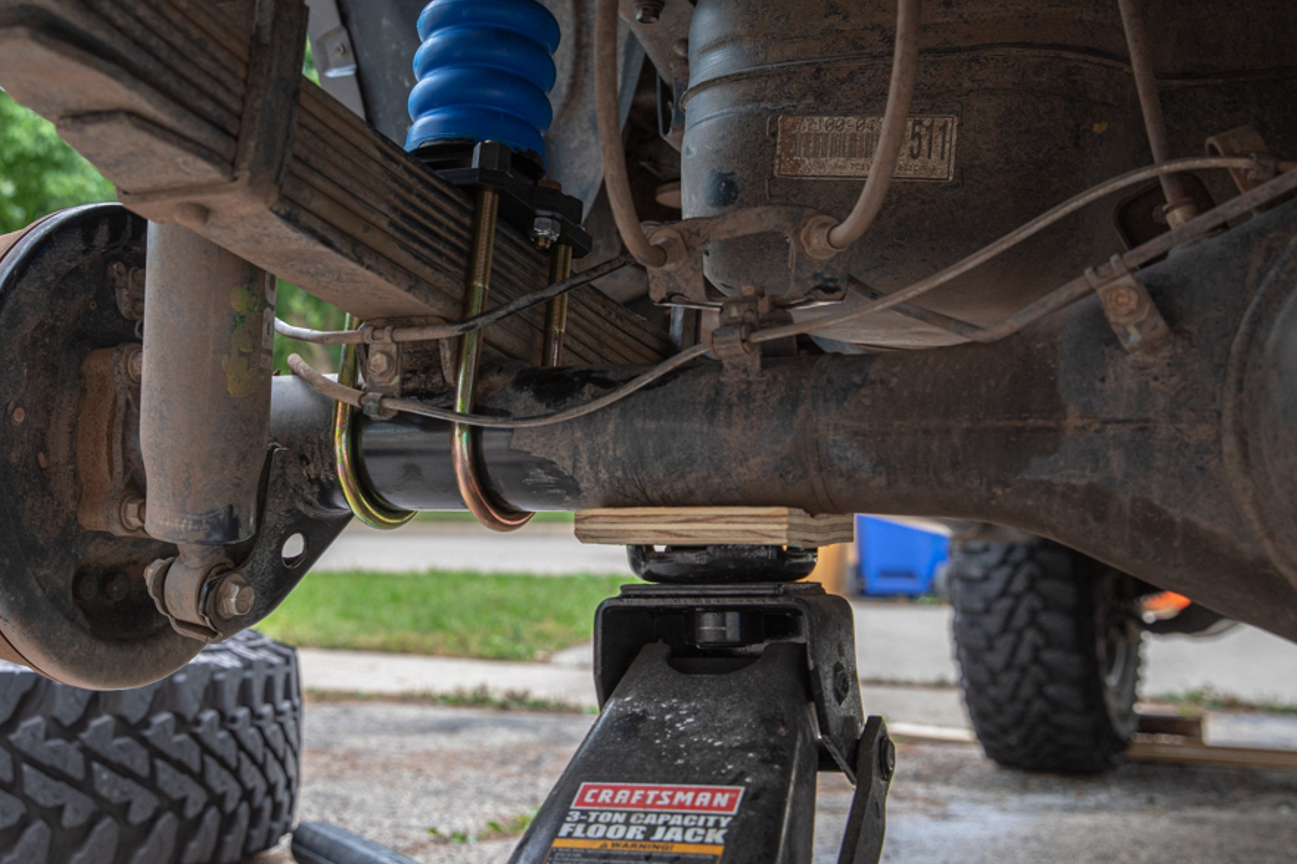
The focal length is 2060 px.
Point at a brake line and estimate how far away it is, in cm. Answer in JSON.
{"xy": [892, 298], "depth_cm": 111.1}
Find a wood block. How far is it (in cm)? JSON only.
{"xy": [712, 527], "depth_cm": 117.0}
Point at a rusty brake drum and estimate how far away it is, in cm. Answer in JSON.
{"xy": [58, 460], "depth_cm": 128.7}
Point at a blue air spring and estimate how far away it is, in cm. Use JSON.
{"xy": [448, 129], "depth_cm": 133.2}
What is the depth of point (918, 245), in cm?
121.3
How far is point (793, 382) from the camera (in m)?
1.145
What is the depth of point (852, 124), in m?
1.210
